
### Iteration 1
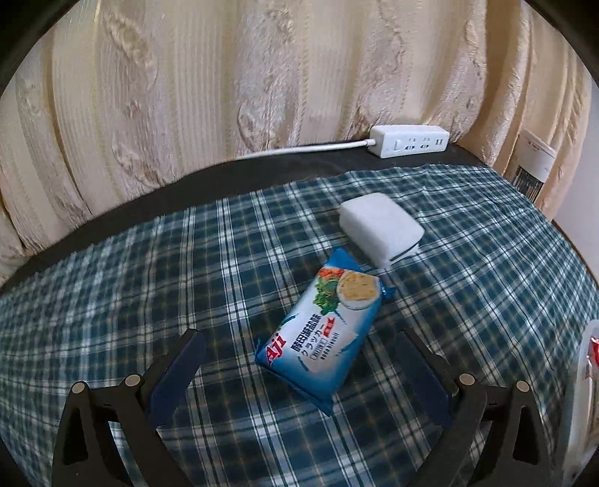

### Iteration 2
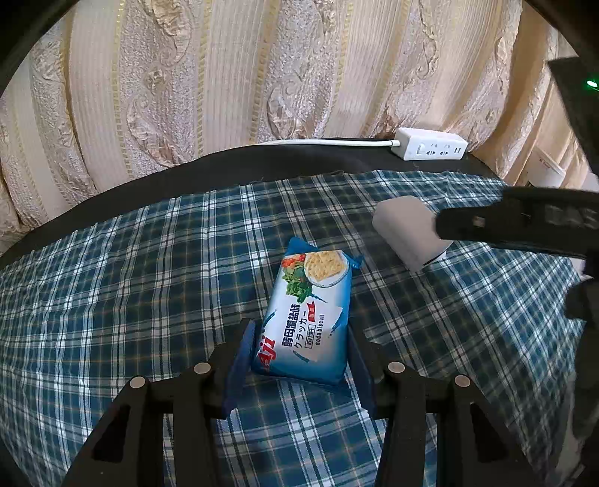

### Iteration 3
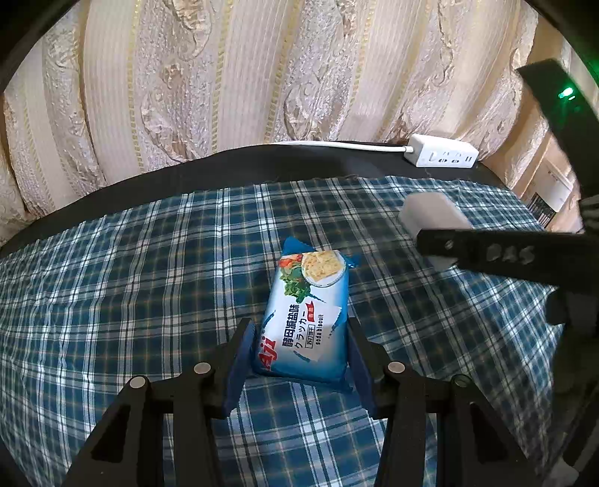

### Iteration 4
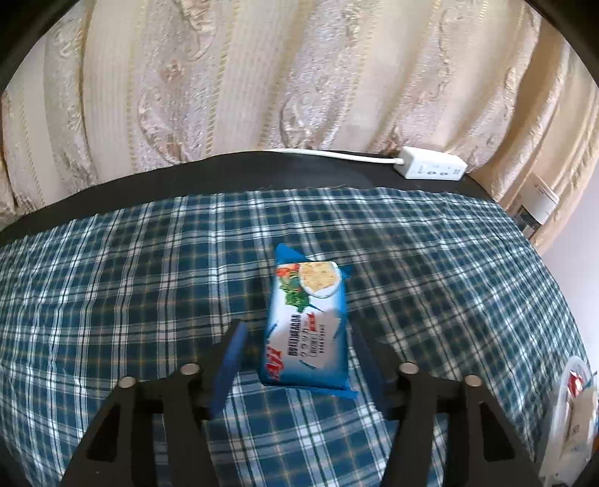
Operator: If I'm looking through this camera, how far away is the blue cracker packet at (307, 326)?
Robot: 12.3 centimetres
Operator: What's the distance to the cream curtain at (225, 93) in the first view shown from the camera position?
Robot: 20.3 centimetres
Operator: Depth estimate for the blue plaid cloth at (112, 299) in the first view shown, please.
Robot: 15.8 centimetres
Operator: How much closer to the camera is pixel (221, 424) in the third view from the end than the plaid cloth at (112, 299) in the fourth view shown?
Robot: 3.2 centimetres
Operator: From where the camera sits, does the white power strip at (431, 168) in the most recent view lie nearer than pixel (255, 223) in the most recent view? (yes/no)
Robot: no
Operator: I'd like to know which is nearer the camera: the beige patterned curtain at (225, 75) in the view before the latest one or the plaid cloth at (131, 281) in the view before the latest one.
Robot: the plaid cloth
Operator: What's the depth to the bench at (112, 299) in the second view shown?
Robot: 13.8 centimetres
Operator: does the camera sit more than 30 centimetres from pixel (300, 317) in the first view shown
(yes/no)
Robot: no
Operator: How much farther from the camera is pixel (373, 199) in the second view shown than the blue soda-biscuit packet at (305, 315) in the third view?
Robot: 11.1 centimetres
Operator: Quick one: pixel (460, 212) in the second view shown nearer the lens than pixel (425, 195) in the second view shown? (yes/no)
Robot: yes
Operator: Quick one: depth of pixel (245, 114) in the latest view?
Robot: 22.2 centimetres
